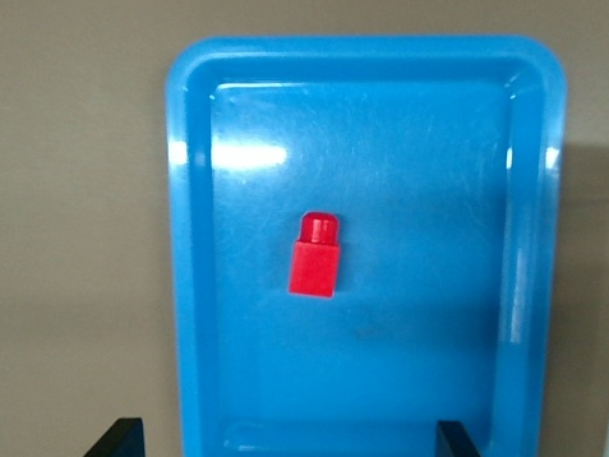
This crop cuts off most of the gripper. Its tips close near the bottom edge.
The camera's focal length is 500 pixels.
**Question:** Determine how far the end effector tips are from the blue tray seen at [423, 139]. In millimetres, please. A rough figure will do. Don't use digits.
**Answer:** Two hundred fifty-three millimetres

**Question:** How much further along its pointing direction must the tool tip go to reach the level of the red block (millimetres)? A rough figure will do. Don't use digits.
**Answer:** One hundred seventy-eight millimetres

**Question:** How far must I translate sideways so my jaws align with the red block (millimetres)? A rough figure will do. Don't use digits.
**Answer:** Six millimetres right

